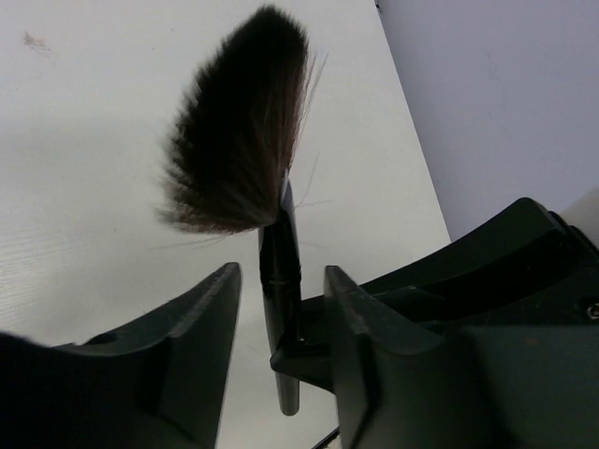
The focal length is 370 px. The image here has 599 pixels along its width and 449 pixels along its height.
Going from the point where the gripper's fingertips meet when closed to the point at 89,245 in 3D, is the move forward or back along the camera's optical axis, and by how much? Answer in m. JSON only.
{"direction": "forward", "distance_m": 0.144}

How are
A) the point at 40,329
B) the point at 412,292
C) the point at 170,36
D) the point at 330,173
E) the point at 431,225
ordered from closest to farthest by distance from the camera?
the point at 412,292, the point at 40,329, the point at 170,36, the point at 330,173, the point at 431,225

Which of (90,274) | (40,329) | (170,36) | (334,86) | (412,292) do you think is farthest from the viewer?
(334,86)

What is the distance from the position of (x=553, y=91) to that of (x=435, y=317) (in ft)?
2.091

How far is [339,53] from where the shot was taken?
0.600m

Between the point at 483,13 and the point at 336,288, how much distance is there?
0.754m

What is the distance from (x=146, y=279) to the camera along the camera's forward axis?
1.037 feet

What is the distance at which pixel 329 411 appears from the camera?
411mm

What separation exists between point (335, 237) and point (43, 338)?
334 mm

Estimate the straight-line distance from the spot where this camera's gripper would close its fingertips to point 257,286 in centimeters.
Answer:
24.5

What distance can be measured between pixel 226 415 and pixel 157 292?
12.9cm

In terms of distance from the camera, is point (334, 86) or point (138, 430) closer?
point (138, 430)

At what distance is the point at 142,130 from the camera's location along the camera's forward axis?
34.6 centimetres

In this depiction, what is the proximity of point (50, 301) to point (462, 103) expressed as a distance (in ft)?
2.403

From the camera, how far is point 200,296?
0.346 feet

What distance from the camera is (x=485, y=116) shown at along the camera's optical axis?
26.76 inches

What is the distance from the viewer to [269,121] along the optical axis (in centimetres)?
9.5

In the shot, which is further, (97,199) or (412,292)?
(97,199)

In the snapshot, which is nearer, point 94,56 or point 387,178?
point 94,56

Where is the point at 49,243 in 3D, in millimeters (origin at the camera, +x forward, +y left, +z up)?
(275, 188, -10)

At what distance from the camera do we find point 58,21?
0.319 m

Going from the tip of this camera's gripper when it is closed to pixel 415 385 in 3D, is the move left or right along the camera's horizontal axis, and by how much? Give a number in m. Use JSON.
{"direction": "right", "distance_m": 0.022}

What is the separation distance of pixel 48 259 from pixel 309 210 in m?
0.286

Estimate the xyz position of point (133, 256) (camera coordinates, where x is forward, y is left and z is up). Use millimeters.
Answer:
(314, 140, -23)

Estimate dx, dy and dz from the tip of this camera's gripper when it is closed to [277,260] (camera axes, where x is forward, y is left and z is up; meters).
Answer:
(-0.034, 0.000, 0.007)

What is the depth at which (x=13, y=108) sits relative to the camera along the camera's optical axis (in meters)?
0.281

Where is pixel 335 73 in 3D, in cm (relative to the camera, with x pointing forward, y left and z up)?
(58.0, -6.3, 25.0)
